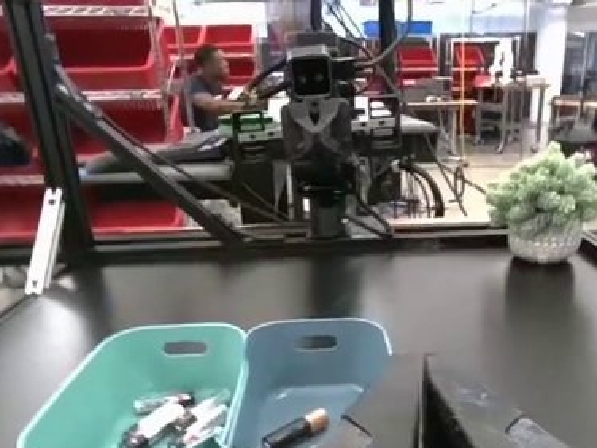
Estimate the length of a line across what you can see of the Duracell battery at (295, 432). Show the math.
True size: about 4.8 cm
Edge pixels: (266, 447), (327, 416)
Apparent size = sqrt((327 - 266)^2 + (447 - 416)^2) = 68 px
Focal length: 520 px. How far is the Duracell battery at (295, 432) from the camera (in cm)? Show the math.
Depth = focal length * true size / apparent size = 520 * 4.8 / 68 = 36.7 cm
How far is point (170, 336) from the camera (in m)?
0.451
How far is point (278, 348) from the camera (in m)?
0.428
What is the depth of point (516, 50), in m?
4.099
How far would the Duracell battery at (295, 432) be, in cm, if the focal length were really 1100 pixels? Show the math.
Depth = focal length * true size / apparent size = 1100 * 4.8 / 68 = 77.6 cm
